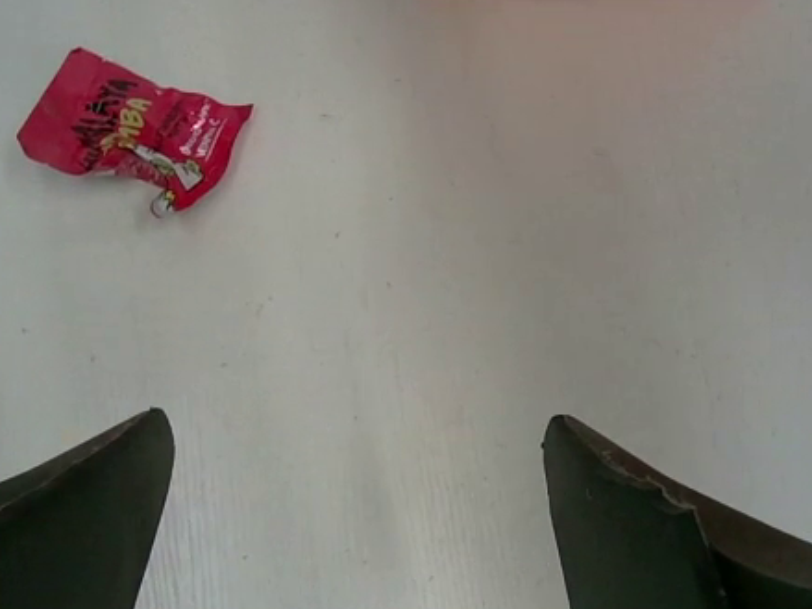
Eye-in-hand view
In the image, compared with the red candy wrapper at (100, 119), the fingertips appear lower.
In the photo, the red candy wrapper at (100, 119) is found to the left of the gripper.
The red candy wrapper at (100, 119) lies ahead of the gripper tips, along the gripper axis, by 10 in.
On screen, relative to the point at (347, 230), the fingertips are lower.
